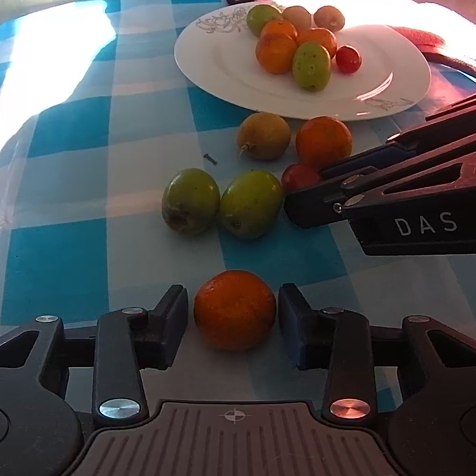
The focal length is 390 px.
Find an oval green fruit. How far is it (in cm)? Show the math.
Pixel: (192, 195)
Endpoints: (182, 234), (198, 168)
Apparent size = sqrt((198 - 182)^2 + (234 - 168)^2) = 68 px
True size ≈ 3.2 cm
Depth = focal length * true size / apparent size = 390 * 3.2 / 68 = 18.4 cm
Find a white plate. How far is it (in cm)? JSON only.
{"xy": [213, 50], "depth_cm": 30.0}
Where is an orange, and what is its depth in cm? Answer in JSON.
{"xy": [234, 307], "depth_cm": 14.2}
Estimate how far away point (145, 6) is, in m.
0.382
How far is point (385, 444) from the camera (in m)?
0.051
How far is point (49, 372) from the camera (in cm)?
7.2
